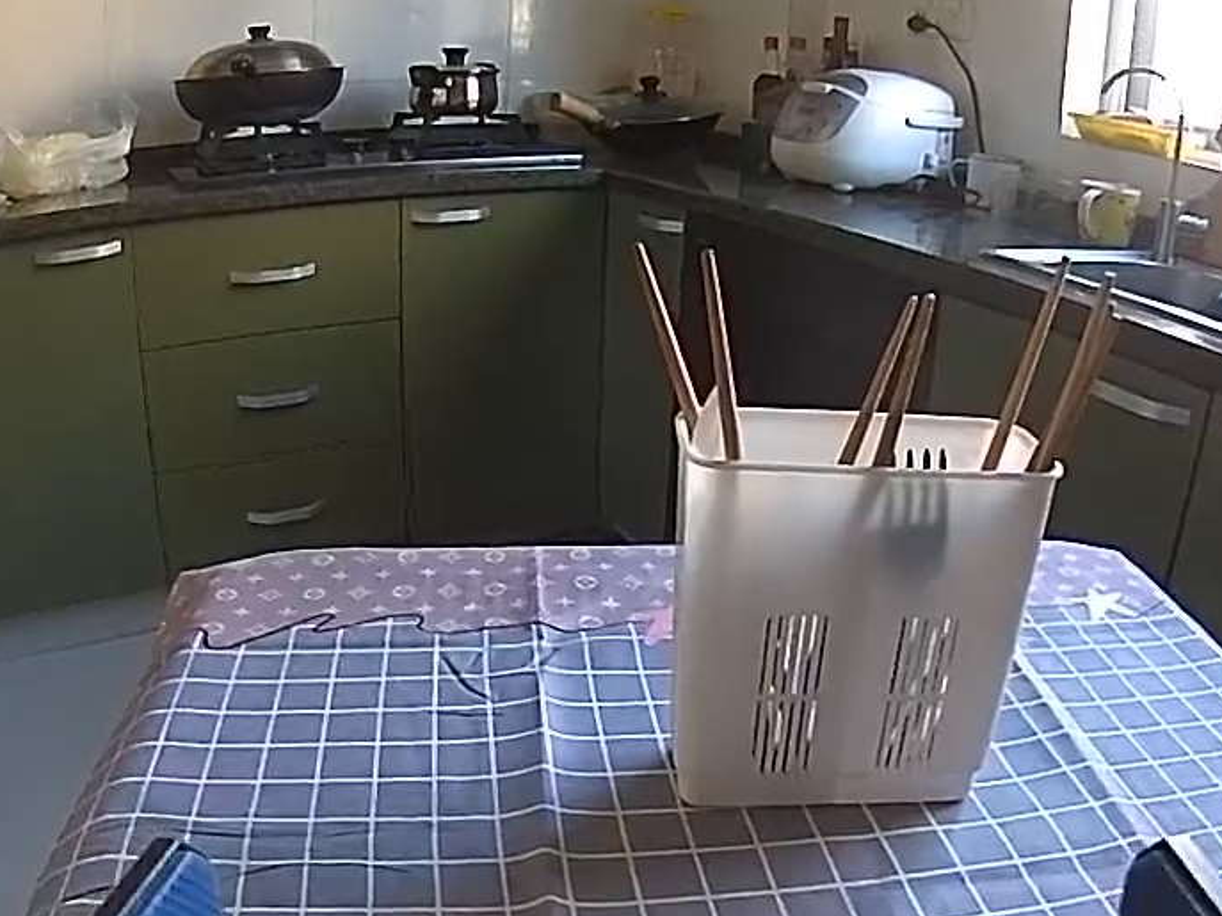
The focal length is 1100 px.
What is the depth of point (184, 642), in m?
0.537
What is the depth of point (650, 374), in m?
1.926
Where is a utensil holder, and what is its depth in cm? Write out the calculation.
Position in the image: (851, 609)
Opposite edges: (676, 605), (1021, 612)
Size in the image = sqrt((1021 - 676)^2 + (612 - 605)^2) = 345 px
Real size ≈ 13.5 cm
Depth = focal length * real size / size in the image = 1100 * 13.5 / 345 = 43.0 cm
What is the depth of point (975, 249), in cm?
130.2
